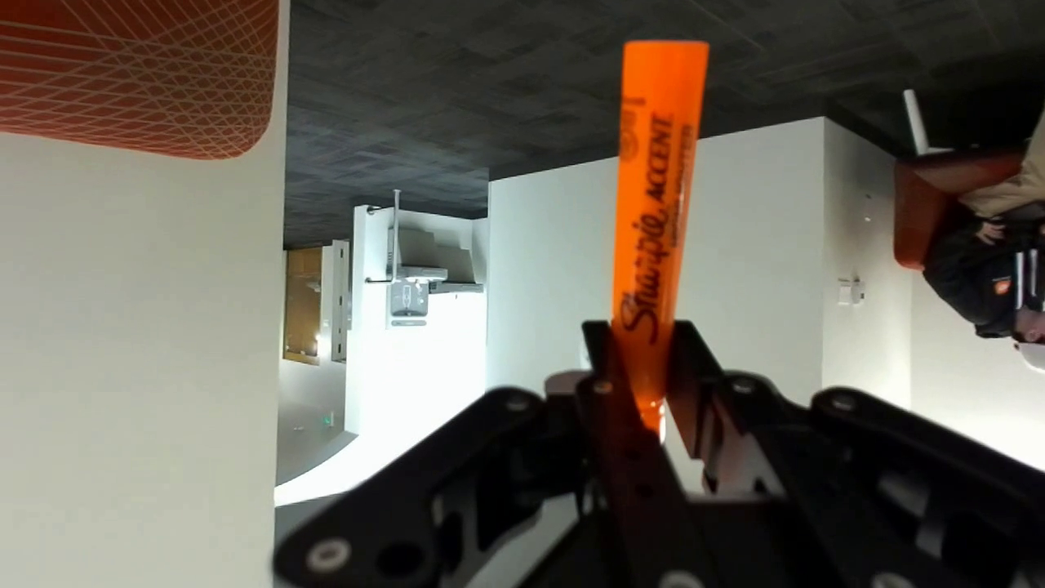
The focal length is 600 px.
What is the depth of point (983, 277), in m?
2.739
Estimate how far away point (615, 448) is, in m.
0.099
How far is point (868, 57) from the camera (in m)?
2.382
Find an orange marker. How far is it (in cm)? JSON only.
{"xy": [665, 64], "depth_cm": 12.7}
